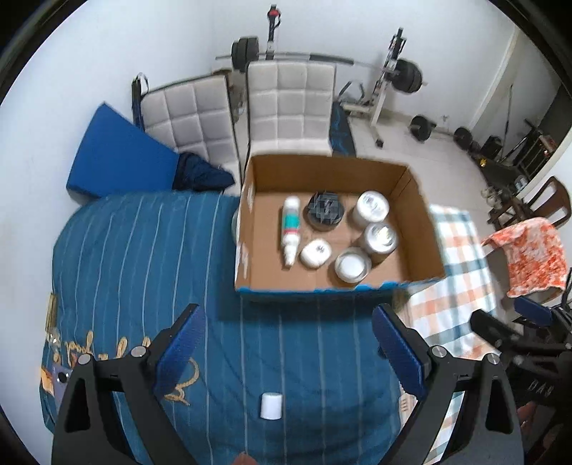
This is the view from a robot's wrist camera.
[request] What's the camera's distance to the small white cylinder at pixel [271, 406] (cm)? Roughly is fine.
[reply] 27 cm
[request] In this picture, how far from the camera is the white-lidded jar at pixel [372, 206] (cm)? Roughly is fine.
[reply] 42 cm
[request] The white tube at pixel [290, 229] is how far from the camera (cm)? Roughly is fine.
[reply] 40 cm
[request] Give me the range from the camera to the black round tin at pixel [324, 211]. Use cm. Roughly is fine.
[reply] 43 cm
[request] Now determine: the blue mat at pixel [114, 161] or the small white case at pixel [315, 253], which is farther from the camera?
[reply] the blue mat
